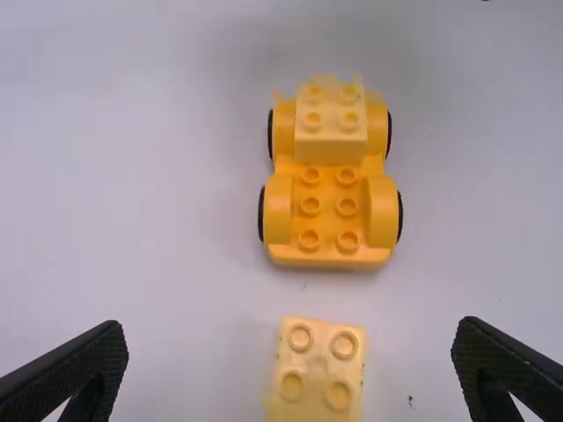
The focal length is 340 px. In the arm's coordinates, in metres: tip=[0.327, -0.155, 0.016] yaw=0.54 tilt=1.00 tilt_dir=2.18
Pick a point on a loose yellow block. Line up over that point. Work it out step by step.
Loose yellow block: at (317, 370)
Going straight down, the gripper lands at: (300, 356)
Gap right in the image ≈ 0.006 m
Gap up in the image ≈ -0.005 m
Image right, in the arm's axes = (cos(yaw), sin(yaw)) = (cos(0.54), sin(0.54)) = (0.858, 0.514)
Image up, in the arm's axes = (-sin(yaw), cos(yaw)) = (-0.514, 0.858)
Move = gap right × image right + gap up × image up = 0.006 × (0.858, 0.514) + (-0.005) × (-0.514, 0.858) = (0.008, -0.001) m
New position = tip + move = (0.327, -0.155) + (0.008, -0.001) = (0.335, -0.156) m
Distance to move = √(0.008² + (-0.001)²) = 0.008 m
Lined up before moving (within 0.02 m)? 0.008 < 0.02, so yes
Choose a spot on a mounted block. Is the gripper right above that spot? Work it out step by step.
Mounted block: at (330, 135)
Going straight down, the gripper lands at: (300, 356)
Gap right in the image ≈ 0.016 m
Gap up in the image ≈ 0.085 m
Image right, in the arm's axes = (cos(yaw), sin(yaw)) = (cos(0.54), sin(0.54)) = (0.858, 0.514)
Image up, in the arm's axes = (-sin(yaw), cos(yaw)) = (-0.514, 0.858)
Move = gap right × image right + gap up × image up = 0.016 × (0.858, 0.514) + 0.085 × (-0.514, 0.858) = (-0.030, 0.081) m
New position = tip + move = (0.327, -0.155) + (-0.030, 0.081) = (0.297, -0.074) m
Distance to move = √((-0.030)² + 0.081²) = 0.086 m
Lined up (within 0.02 m)? 0.086 ≥ 0.02, so no
